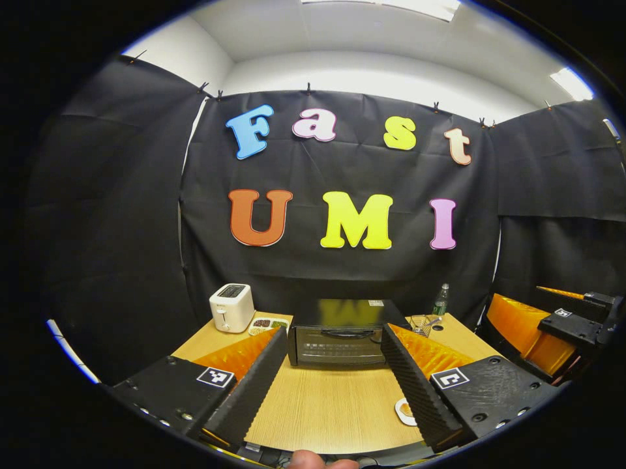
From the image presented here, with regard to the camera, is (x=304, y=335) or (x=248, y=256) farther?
(x=248, y=256)

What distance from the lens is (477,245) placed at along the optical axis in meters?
0.87

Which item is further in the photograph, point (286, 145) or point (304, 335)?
point (286, 145)

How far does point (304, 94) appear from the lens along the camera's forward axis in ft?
3.09

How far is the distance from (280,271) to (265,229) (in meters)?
0.23

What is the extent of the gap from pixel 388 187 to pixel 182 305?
1.23m

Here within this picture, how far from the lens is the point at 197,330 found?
0.91 meters

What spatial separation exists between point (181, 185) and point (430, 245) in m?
1.25

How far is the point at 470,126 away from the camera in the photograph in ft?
2.92

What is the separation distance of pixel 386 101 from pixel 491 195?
2.913 ft

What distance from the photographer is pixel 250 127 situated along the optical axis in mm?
923

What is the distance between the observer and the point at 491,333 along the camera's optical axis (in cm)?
74.6

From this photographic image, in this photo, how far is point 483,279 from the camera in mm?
858

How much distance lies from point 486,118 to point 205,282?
2.17m

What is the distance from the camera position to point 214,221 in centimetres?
90.6

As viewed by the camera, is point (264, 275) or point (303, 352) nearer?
point (303, 352)

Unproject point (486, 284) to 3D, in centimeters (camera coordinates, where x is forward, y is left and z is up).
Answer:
(85.5, -97.9, -33.1)

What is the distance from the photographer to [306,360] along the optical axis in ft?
1.58

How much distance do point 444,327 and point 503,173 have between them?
1.05 meters

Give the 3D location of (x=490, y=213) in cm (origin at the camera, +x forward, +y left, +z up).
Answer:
(86.2, -99.2, 14.4)

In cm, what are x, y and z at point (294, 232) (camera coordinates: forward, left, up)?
(94.6, 8.5, 1.2)
